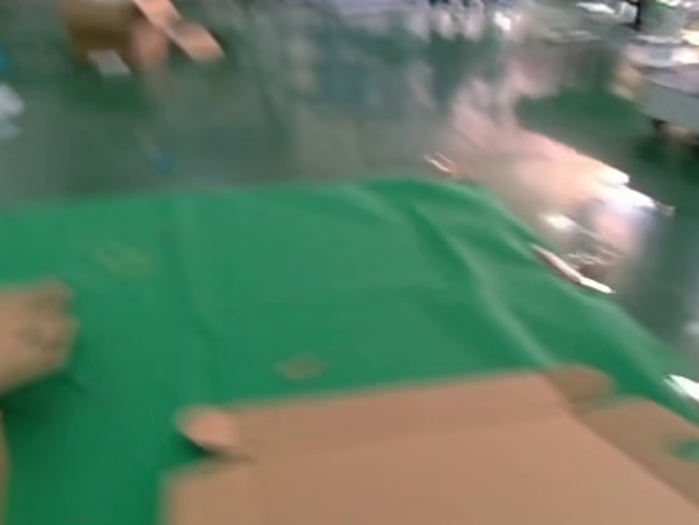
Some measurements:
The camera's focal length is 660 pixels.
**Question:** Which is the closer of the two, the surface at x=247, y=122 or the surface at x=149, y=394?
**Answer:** The surface at x=149, y=394.

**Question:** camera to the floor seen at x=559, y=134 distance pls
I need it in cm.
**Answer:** 342 centimetres.

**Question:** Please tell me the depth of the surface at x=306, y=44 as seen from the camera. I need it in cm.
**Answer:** 489 centimetres.

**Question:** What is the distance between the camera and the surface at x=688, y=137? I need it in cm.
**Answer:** 332 centimetres.

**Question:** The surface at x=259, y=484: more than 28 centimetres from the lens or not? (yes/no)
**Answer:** Yes.

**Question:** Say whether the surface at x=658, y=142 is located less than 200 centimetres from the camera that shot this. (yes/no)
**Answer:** No.

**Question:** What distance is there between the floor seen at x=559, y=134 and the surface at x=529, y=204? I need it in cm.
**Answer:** 91 centimetres.

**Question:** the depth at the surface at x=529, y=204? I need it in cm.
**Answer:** 269 centimetres.

